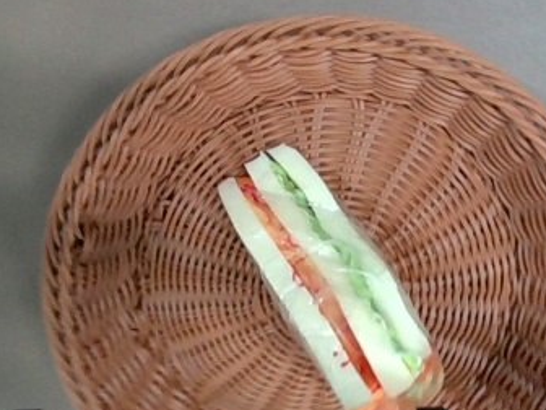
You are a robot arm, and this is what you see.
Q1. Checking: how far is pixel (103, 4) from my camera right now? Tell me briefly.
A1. The z-distance from the camera to pixel (103, 4) is 34.7 centimetres.

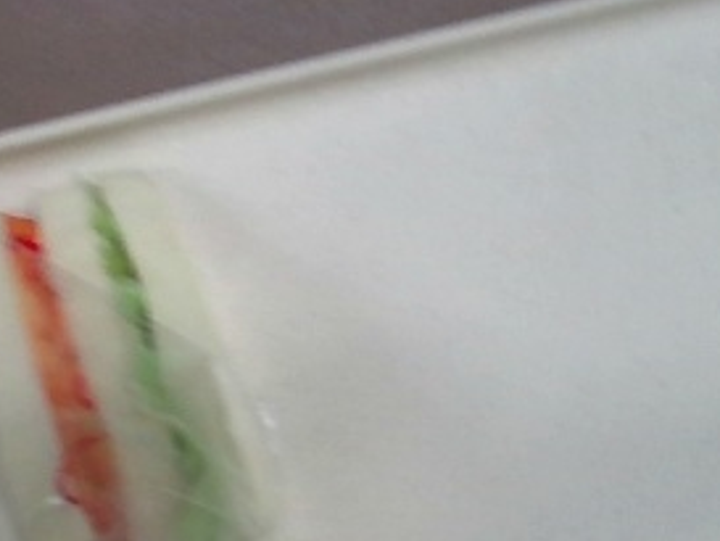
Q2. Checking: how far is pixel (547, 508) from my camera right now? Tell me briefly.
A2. The z-distance from the camera to pixel (547, 508) is 27.0 centimetres.

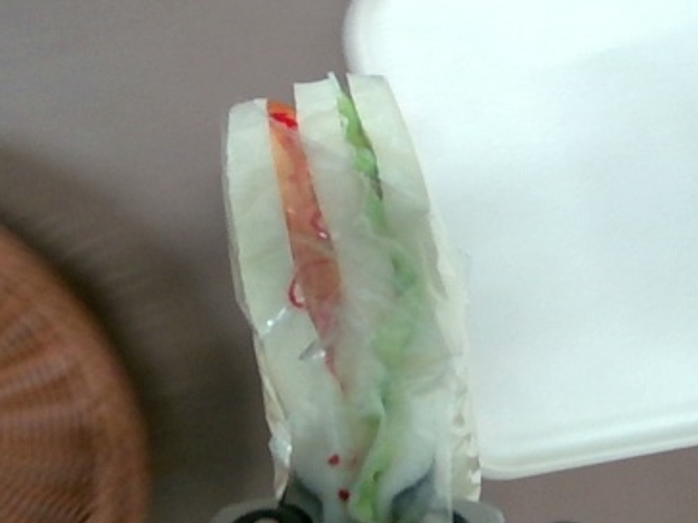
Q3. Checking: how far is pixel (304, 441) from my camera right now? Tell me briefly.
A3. The z-distance from the camera to pixel (304, 441) is 14.2 centimetres.

